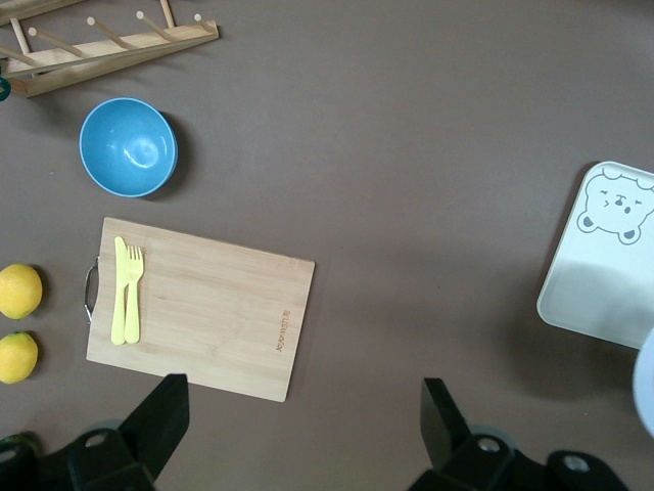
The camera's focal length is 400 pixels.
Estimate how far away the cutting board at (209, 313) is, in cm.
63.0
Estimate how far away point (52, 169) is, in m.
0.605
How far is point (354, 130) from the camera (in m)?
0.594
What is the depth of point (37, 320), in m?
0.641
